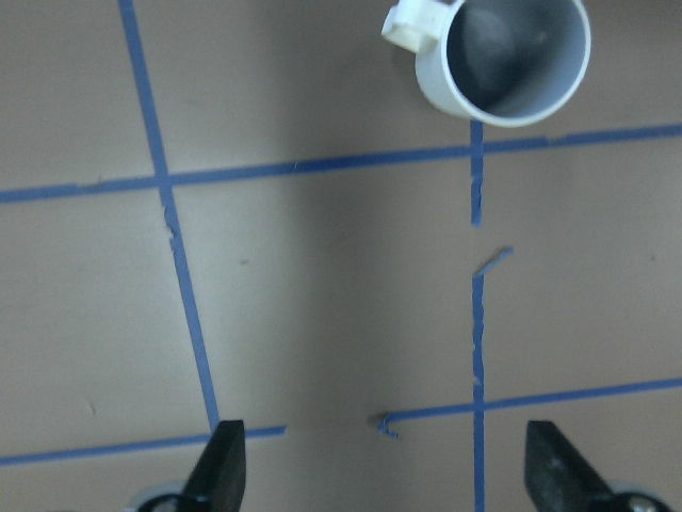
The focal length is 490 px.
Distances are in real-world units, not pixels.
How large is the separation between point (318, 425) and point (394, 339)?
0.357 feet

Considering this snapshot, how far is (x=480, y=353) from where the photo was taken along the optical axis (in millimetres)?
442

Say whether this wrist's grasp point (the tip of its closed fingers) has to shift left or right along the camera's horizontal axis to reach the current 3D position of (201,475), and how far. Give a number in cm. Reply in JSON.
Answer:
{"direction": "left", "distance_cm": 4.6}

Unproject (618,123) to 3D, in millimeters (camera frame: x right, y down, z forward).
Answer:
(215, -106, 387)

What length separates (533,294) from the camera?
0.43m

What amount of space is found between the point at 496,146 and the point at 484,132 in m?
0.01

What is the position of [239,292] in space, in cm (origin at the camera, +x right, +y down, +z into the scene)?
(-8.7, 2.9, 41.0)

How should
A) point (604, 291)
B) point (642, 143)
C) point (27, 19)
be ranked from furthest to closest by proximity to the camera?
1. point (604, 291)
2. point (642, 143)
3. point (27, 19)

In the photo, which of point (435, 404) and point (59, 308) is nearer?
point (59, 308)

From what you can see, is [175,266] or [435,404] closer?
[175,266]

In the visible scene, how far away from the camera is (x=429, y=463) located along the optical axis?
1.559 feet

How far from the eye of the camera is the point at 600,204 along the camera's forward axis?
1.332 feet

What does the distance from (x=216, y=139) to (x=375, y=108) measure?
122mm

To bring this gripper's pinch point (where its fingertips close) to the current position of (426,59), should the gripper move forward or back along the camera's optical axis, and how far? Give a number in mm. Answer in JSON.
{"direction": "forward", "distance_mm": 157}

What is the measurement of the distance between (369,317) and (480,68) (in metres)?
0.21

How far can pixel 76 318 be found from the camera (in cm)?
40.9

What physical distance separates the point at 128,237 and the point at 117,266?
0.087 ft

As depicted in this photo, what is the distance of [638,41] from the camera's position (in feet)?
1.21

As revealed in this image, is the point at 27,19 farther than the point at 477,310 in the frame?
No

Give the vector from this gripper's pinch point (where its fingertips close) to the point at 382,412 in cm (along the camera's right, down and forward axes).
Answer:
(2.3, 8.4, 29.4)

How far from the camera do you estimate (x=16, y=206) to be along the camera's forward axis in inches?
14.87

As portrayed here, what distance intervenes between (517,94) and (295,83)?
0.16m

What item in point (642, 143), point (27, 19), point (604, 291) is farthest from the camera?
point (604, 291)

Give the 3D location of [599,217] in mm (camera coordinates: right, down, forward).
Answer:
(212, -34, 409)

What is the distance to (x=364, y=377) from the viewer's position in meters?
0.44

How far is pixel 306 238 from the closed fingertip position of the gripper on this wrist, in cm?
25.4

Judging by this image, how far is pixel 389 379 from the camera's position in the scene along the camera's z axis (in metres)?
0.44
